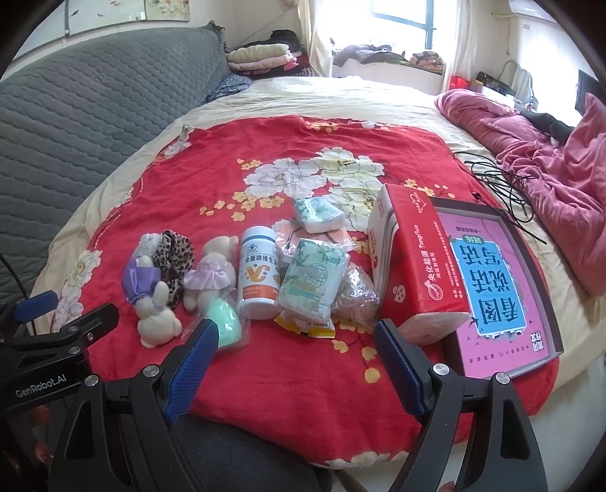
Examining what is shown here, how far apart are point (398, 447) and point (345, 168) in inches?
18.84

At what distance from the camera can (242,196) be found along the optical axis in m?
0.404

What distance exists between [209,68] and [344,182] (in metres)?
1.407

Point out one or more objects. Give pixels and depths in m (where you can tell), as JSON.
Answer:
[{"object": "pink framed board", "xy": [492, 280], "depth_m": 0.264}, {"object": "white bottle", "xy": [260, 274], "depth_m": 0.247}, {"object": "purple dress", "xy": [142, 281], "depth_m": 0.211}, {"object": "lilac skirt", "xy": [212, 273], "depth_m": 0.253}, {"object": "leopard scrunchie", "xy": [174, 254], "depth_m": 0.247}, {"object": "pink duvet", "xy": [549, 159]}]

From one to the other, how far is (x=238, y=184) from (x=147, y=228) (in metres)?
0.195

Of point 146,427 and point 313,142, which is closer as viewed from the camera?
point 146,427

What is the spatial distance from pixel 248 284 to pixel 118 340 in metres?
0.197

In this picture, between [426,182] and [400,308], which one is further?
[426,182]

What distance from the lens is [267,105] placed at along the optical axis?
2.677 ft

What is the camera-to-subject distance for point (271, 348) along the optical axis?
22.5 cm

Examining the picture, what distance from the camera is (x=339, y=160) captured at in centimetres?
47.5

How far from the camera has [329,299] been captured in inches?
8.37

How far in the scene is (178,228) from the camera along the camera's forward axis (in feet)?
1.160

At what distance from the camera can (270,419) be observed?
0.577 ft

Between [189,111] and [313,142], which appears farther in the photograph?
[189,111]

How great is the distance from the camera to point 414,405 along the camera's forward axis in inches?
2.54

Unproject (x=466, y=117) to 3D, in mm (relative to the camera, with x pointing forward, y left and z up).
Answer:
(667, -719, 608)

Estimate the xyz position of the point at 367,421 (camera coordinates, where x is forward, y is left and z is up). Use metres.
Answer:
(0.177, -0.066, -0.156)
